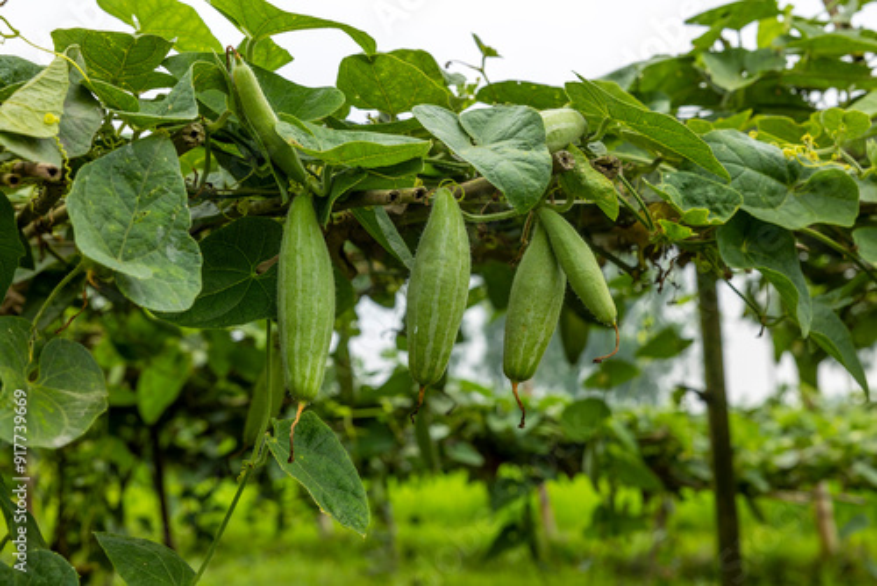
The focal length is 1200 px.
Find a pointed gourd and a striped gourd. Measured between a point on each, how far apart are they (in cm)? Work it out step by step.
Pointed gourd: at (437, 290), depth ~ 52.7 cm
Striped gourd: at (306, 300), depth ~ 52.2 cm
Difference across the image ~ 5.7 cm
Depth difference = 52.7 - 52.2 = 0.5 cm
Straight-line distance = sqrt(difference across the image**2 + depth difference**2) = sqrt(5.7**2 + 0.5**2) = 5.7 cm
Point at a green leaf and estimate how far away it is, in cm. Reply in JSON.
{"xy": [139, 223], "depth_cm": 52.4}
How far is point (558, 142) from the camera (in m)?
0.59
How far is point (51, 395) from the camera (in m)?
0.57
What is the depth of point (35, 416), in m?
0.55
